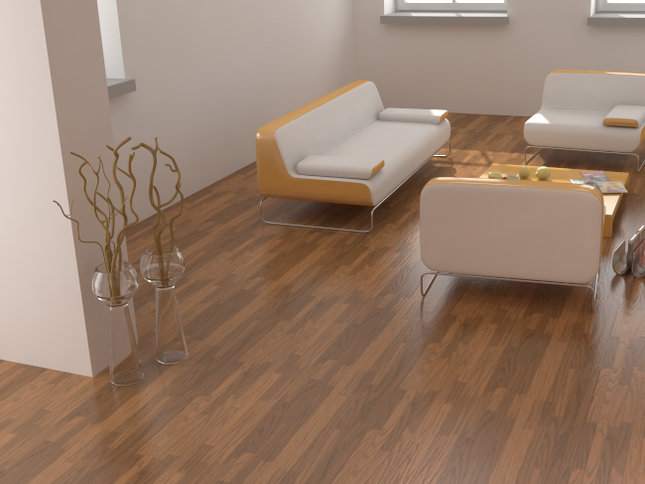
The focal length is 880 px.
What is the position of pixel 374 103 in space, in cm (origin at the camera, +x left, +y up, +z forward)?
(-44, 116, 735)

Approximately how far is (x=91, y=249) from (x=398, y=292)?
169cm

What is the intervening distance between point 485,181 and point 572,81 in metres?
3.38

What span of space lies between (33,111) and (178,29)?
2.82 metres

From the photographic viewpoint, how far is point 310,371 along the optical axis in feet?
13.2

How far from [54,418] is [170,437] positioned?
548mm

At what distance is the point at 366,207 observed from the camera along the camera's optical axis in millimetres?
6264

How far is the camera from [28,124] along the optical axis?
12.3 feet

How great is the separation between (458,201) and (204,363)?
149 cm

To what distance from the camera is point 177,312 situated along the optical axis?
4.13m

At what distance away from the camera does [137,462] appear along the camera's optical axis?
343 cm

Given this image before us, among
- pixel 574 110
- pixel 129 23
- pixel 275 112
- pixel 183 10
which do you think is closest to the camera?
pixel 129 23

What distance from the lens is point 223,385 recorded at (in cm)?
395

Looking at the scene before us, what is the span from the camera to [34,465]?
11.3 feet

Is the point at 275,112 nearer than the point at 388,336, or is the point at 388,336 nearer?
the point at 388,336

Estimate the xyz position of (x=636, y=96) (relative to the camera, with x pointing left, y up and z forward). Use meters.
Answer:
(-2.59, 1.19, 7.13)

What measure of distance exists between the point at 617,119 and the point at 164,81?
135 inches

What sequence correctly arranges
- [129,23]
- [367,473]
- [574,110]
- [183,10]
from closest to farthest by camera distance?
[367,473] < [129,23] < [183,10] < [574,110]

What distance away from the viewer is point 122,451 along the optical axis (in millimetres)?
3501

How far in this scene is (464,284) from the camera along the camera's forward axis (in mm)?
4876

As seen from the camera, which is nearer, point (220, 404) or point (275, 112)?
point (220, 404)

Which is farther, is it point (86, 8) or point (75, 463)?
point (86, 8)

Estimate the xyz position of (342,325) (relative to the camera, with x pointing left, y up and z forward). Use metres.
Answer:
(-0.10, -0.42, 4.46)
